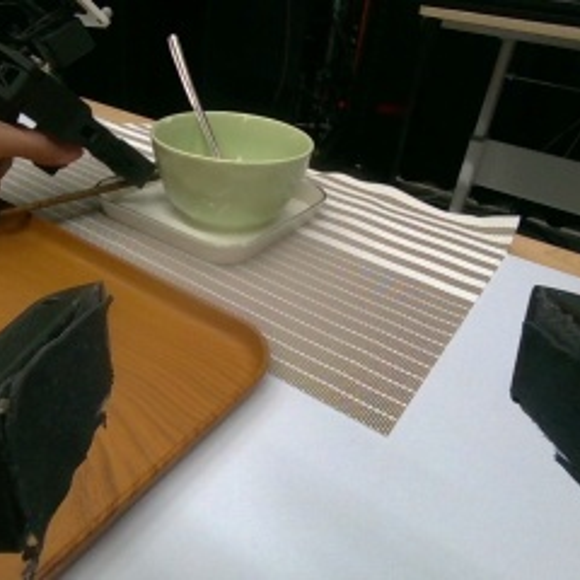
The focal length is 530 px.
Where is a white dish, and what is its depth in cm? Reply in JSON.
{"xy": [141, 209], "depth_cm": 42.0}
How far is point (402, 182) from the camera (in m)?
2.114
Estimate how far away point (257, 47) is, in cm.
172.7
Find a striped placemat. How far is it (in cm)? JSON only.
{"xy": [358, 293], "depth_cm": 35.0}
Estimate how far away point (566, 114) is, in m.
1.749
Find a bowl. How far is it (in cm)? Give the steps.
Position in the image: (230, 192)
Opposite edges: (160, 170), (305, 170)
Span in pixels = 305 − 160 = 145 px
True span ≈ 10.3 cm
Depth = focal length × true span / span in pixels = 530 × 10.3 / 145 = 37.6 cm
